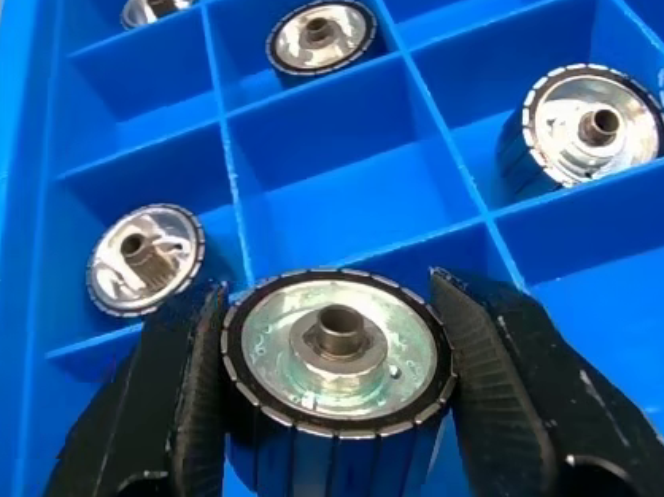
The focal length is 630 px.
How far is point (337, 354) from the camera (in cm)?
9.2
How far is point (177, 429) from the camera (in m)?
0.067
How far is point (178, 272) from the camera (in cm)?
15.6
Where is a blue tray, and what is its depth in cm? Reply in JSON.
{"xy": [652, 261], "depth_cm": 14.9}
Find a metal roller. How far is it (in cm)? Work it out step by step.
Position in the image: (337, 359)
Edge pixels: (227, 396), (450, 396)
Span in the image = 450 - 227 = 223 px
Real span ≈ 3.2 cm
Depth = focal length * real span / span in the image = 630 * 3.2 / 223 = 9.0 cm
